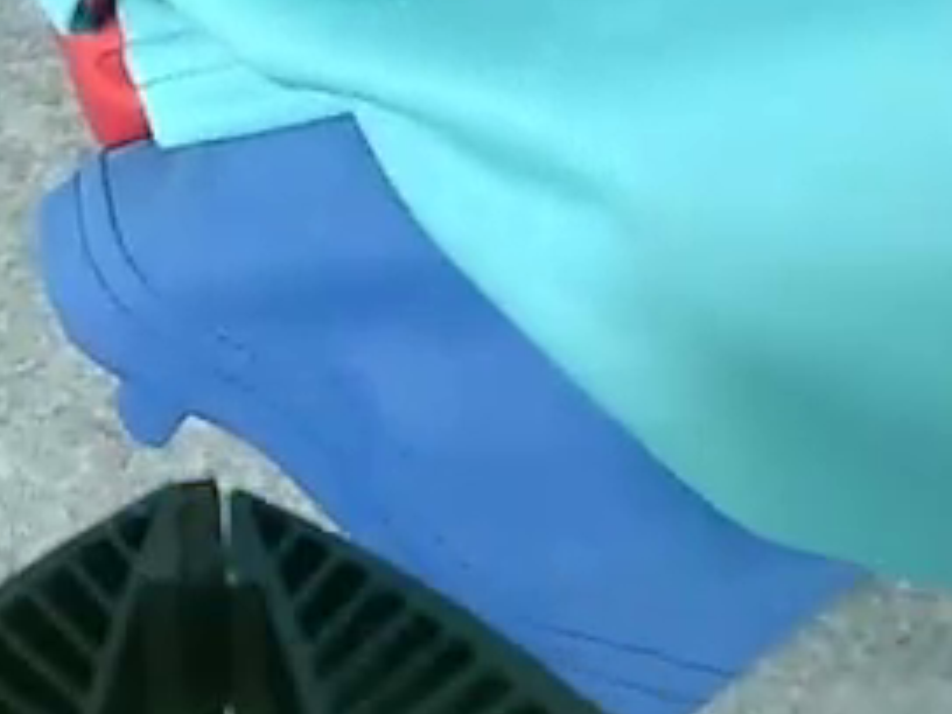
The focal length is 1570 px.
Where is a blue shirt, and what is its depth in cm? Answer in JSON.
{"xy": [358, 362], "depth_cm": 23.6}
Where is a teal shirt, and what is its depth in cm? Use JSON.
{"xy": [883, 8], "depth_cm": 18.6}
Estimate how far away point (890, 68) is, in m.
0.185
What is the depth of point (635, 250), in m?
0.196
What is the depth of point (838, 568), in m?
0.234
